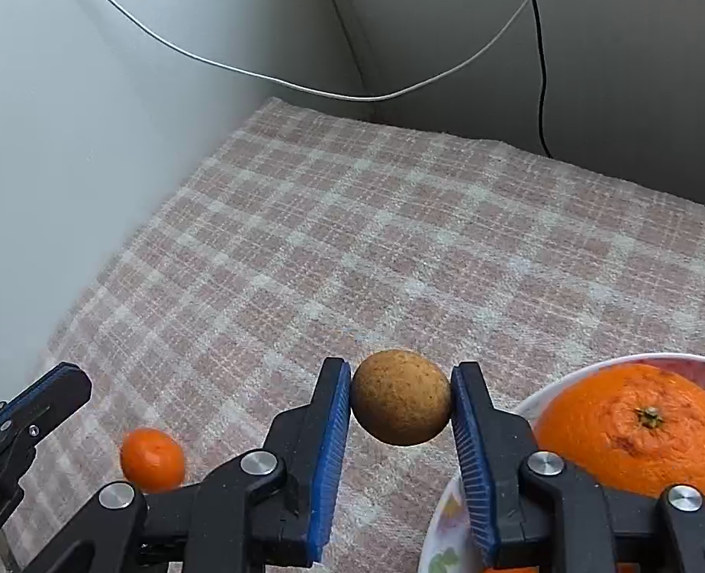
Measured from the camera, the point at (135,310) is 33.8 centimeters away.
The point at (399,401) sits 10.8 centimeters from the camera.
In camera coordinates, the point at (574,113) has a depth of 35.7 centimeters.
The point at (560,44) lies at roughly 31.4 centimeters from the camera.
Along the camera's viewing axis, the point at (268,549) is 6.8 centimeters out.
The camera depth at the point at (500,516) is 6.9 centimeters.
